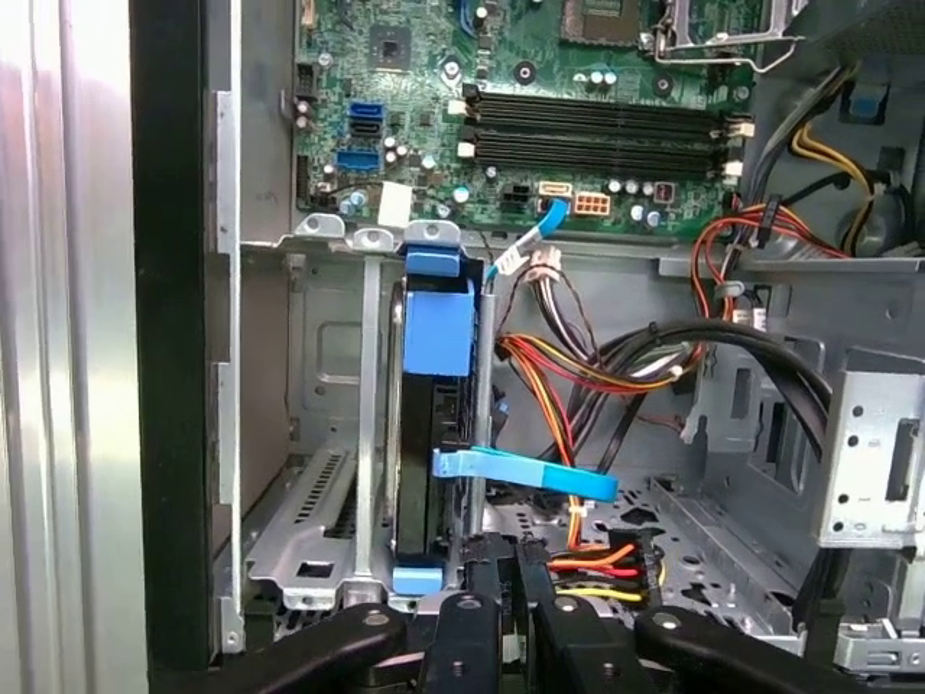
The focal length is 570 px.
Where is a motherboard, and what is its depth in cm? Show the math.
Position in the image: (493, 109)
Opposite edges: (294, 106), (749, 122)
Apparent size = √((749 - 294)² + (122 - 106)²) = 455 px
Real size ≈ 23.6 cm
Distance from the camera = focal length · real size / apparent size = 570 · 23.6 / 455 = 29.6 cm
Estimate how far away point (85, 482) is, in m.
0.345
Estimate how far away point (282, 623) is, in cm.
18.6
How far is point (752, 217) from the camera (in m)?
0.290
